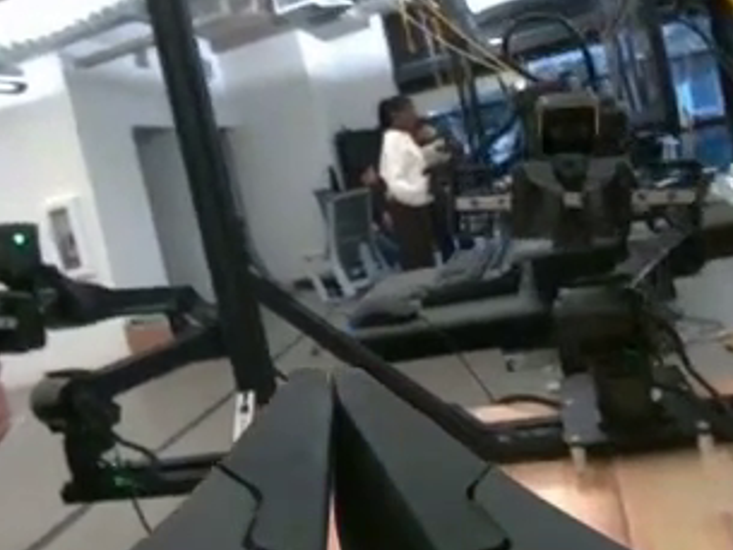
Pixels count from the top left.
(1) Estimate depth: pixel <541, 546>. (Unit: m)
Solution: Maybe 0.063 m.
(2) How far into the scene is pixel <702, 440>, counting from the camera? (Unit: m)
Solution: It's roughly 0.723 m from the lens.
(3) Give the depth of pixel <236, 68> relative to the camera. (Unit: m)
Solution: Roughly 4.801 m from the viewpoint.
(4) Distance from camera to pixel <34, 126> minus distance to pixel <724, 176>: what is it? (Unit: m)
Solution: I'd say 3.433 m.
